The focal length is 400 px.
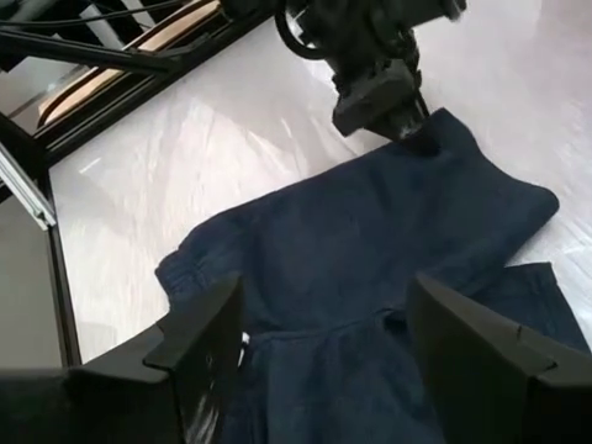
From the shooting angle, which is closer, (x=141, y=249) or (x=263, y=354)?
(x=263, y=354)

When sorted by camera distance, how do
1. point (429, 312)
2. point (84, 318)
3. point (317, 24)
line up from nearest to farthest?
point (429, 312)
point (317, 24)
point (84, 318)

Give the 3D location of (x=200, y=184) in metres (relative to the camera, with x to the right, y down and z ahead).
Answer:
(-0.111, -0.043, 0.460)

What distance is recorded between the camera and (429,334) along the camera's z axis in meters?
0.091

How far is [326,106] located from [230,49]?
8.00 inches

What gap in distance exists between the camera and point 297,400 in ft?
0.936

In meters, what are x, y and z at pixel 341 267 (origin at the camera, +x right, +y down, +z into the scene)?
(0.038, 0.038, 0.340)

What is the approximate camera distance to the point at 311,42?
1.037 ft

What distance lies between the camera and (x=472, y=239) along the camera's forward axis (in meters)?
0.317

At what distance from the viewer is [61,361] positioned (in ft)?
1.289

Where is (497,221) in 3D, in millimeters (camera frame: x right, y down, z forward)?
(160, 0, 317)

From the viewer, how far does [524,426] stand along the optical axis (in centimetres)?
6.1

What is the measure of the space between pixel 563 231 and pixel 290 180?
0.241 metres

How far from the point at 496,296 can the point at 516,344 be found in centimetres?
25.0

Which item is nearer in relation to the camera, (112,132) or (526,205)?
(526,205)

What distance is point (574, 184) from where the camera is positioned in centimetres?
31.8

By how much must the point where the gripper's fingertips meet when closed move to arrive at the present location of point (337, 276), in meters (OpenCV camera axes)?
(0.026, 0.027, 0.227)

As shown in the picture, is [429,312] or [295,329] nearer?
[429,312]

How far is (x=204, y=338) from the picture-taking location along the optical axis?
6.9 centimetres

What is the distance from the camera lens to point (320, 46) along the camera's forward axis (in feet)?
1.020

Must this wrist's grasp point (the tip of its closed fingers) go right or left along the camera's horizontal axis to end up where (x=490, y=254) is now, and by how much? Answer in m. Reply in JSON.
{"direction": "right", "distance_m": 0.139}

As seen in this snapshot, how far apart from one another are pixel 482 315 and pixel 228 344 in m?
0.053

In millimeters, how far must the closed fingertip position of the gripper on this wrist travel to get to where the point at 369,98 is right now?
188

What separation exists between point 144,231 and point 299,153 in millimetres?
198

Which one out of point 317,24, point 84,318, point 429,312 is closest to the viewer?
point 429,312

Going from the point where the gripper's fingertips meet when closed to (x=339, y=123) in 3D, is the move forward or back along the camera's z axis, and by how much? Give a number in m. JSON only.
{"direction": "forward", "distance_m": 0.168}

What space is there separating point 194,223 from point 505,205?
11.85 inches
